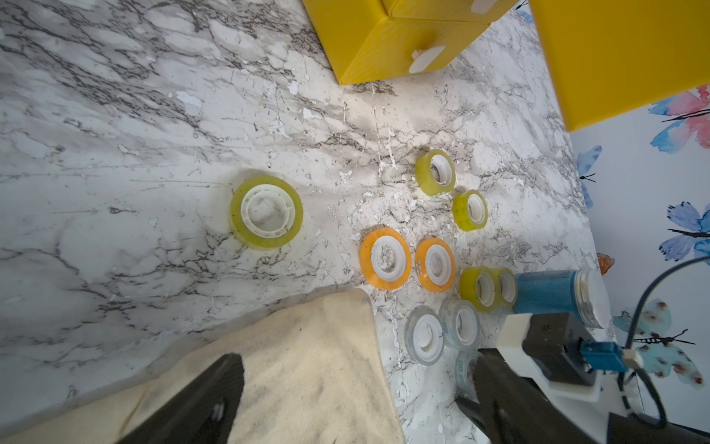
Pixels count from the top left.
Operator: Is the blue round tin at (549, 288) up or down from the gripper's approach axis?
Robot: Down
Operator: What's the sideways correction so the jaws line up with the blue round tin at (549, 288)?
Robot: Right: 23.2 cm
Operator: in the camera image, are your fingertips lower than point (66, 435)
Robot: No
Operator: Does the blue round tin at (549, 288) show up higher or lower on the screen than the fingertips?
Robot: Higher
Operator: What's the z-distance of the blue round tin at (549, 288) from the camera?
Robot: 30.1 cm
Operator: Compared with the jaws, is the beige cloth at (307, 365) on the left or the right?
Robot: Left
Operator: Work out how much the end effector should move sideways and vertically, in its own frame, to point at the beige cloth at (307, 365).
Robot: Left: 3.6 cm; down: 7.3 cm
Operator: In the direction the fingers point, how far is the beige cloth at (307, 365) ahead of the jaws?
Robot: 5.4 cm
